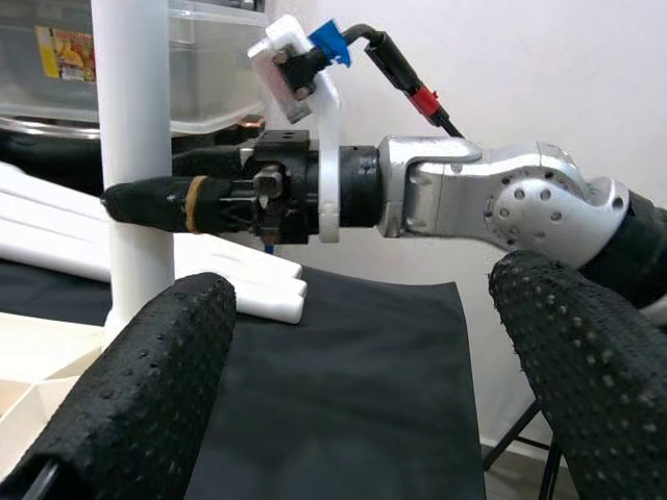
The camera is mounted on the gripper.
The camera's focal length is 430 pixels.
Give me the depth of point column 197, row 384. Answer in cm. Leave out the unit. 7.4
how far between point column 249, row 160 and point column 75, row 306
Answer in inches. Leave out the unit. 9.5
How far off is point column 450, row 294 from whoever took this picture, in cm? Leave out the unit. 50.3
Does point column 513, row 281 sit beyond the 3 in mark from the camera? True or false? True.
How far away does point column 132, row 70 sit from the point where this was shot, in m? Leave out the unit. 0.218
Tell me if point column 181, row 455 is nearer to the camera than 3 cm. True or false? False.
